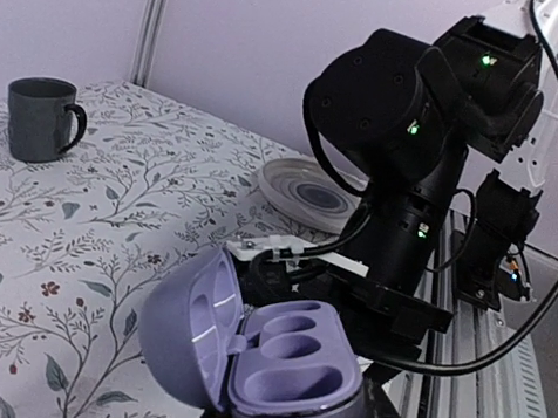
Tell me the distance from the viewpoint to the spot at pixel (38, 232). Approximately 33.6 centimetres.
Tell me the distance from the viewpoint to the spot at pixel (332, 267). Approximately 21.8 centimetres.
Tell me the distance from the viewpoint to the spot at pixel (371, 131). Approximately 17.2 centimetres.
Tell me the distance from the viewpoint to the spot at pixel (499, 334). Approximately 40.1 centimetres.
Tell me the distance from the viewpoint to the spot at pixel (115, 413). Approximately 21.7 centimetres.
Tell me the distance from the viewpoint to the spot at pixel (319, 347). Approximately 8.6 centimetres.
